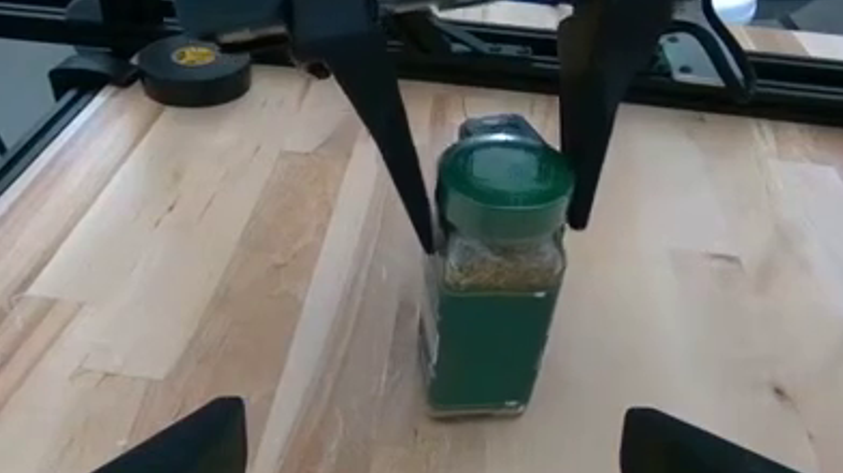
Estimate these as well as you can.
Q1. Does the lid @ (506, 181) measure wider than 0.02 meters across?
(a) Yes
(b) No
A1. (a)

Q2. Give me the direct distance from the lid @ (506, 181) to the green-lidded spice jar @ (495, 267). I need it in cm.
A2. 2.7 centimeters

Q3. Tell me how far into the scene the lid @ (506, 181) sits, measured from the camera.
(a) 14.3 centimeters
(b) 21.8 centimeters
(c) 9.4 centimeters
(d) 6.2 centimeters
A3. (b)

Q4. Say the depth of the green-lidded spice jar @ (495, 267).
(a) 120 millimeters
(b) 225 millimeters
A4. (b)

